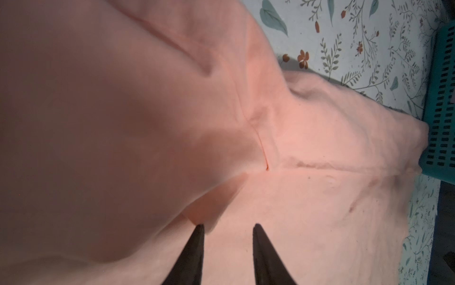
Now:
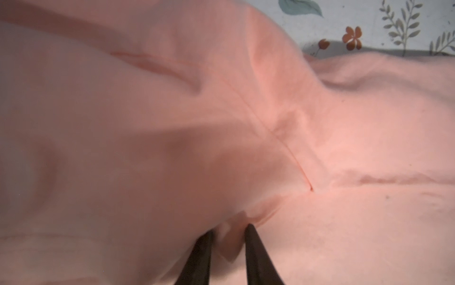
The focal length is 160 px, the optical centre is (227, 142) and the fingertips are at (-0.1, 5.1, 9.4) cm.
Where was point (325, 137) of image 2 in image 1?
[283, 130]
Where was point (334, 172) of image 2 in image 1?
[283, 157]
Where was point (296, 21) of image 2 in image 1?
[270, 32]
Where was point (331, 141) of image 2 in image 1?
[286, 134]
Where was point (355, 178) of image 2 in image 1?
[294, 163]
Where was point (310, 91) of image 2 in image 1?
[281, 93]
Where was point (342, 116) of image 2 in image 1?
[296, 115]
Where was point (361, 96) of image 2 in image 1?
[309, 103]
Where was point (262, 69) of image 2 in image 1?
[251, 67]
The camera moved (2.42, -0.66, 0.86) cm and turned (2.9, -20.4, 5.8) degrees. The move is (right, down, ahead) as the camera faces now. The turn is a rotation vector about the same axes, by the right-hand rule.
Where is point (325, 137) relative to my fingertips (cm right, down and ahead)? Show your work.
Match in image 1: (283, 130)
Lens distortion: small
Without the rotation = (283, 130) rotated by (-2.9, 20.4, -5.8) degrees = (358, 126)
Parallax in x = 358 − 325 = 33 px
Pixels from centre = 358 − 227 = 131 px
Depth = (focal length × move right − pixels from centre × move ahead) / parallax = (160 × 2.42 − 131 × 0.86) / 33 = (387.2 − 112.66) / 33 = 274.54 / 33 = 8.3 cm
Right of the camera = (x − centre x) × depth / focal length = (325 − 227) × 8.3 / 160 = 5.1 cm
Down from the camera = (y − centre y) × depth / focal length = (137 − 142) × 8.3 / 160 = -0.3 cm
Offset = (right, down, depth) − fingertips = (5.1, -0.3, 8.3) − (-0.1, 5.1, 9.4) = (5.2, -5.4, -1.1) cm
If I closed now, would that point be between the fingertips? no
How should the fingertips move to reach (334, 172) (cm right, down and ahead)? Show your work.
Match in image 1: (283, 157)
Lens distortion: small
Without the rotation = (283, 157) rotated by (-2.9, 20.4, -5.8) degrees = (363, 159)
Parallax in x = 363 − 334 = 29 px
Pixels from centre = 363 − 227 = 136 px
Depth = (focal length × move right − pixels from centre × move ahead) / parallax = (160 × 2.42 − 136 × 0.86) / 29 = (387.2 − 116.96) / 29 = 270.24 / 29 = 9.3 cm
Right of the camera ≈ 6.3 cm
Down from the camera ≈ 1.6 cm
Offset = (right, down, depth) − fingertips = (6.3, 1.6, 9.3) − (-0.1, 5.1, 9.4) = (6.4, -3.5, -0.1) cm
If I closed now, would that point be between the fingertips? no
